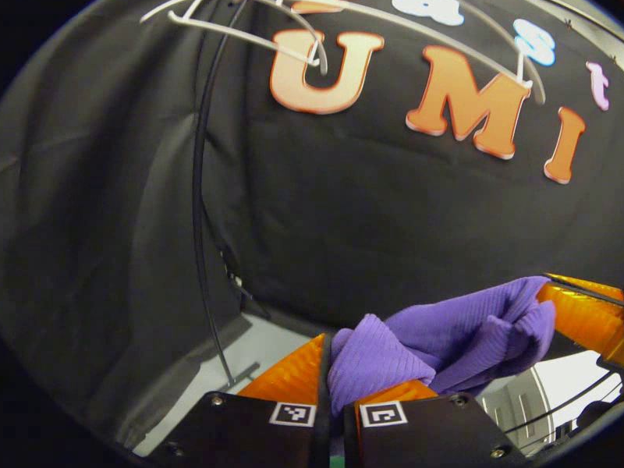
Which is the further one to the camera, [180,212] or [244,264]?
[244,264]

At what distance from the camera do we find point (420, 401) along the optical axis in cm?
6.7

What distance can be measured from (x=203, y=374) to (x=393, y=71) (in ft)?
4.947

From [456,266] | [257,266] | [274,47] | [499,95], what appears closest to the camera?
[274,47]

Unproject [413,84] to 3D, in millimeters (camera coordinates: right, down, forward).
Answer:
(277, -482, 544)

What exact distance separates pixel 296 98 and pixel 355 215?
474 mm

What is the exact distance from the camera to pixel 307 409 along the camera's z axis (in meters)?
0.070

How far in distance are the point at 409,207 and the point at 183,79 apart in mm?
927

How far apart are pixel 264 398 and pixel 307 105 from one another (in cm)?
78.7

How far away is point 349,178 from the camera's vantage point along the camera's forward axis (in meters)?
0.751

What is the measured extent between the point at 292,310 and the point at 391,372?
111.5 centimetres

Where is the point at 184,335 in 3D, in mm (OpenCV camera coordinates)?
(-569, 501, 910)

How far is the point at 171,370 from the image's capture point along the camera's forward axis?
82.4 cm

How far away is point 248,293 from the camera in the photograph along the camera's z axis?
1.184m

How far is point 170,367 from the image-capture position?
82.5 cm

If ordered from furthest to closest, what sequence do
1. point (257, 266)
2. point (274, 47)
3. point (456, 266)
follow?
point (257, 266)
point (456, 266)
point (274, 47)

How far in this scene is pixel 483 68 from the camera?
0.440m

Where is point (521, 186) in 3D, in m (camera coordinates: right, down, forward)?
(0.649, -0.165, 0.562)

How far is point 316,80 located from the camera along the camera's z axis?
62.3 cm

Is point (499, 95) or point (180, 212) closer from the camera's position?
point (499, 95)

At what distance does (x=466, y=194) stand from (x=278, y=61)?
2.548 ft

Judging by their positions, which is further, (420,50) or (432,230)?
(432,230)

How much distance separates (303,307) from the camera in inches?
43.54
